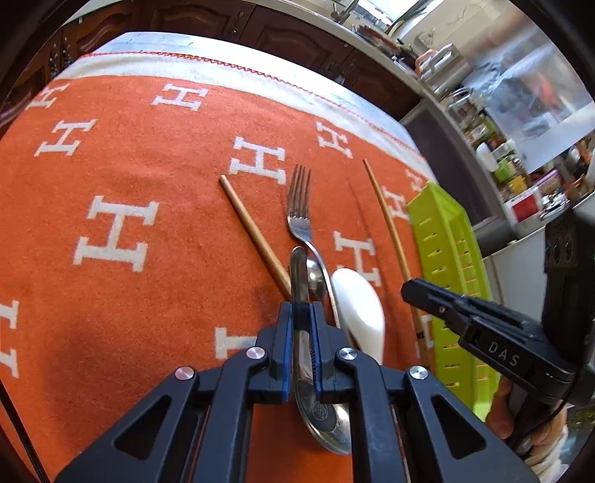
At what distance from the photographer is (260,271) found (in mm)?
136

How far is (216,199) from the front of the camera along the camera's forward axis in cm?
14.0

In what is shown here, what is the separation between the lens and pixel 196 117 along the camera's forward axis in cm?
15.8

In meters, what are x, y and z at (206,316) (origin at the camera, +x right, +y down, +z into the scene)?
(-0.047, 0.034, 0.110)

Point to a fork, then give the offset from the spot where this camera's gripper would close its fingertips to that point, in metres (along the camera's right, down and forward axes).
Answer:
(298, 207), offset (0.002, -0.068, 0.038)

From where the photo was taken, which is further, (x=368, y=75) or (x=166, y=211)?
(x=368, y=75)

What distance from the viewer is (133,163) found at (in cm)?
11.7

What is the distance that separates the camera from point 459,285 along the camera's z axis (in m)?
0.18

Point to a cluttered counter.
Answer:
(520, 167)

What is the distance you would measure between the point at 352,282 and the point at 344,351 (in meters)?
0.08

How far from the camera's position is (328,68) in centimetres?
61.4

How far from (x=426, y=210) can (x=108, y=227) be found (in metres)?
0.30

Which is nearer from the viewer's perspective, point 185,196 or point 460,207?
point 185,196

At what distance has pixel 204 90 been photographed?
17.6 cm

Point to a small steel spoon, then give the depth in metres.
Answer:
(316,276), 0.147 metres

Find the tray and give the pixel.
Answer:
(446, 237)

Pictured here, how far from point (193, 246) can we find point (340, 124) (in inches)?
9.97

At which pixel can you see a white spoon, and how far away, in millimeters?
(359, 312), 140 millimeters

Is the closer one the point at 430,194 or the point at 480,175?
the point at 430,194

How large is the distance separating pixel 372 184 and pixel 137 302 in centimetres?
23.7

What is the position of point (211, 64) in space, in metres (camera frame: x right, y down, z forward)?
(-0.107, -0.236, 0.201)

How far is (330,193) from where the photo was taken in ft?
0.65
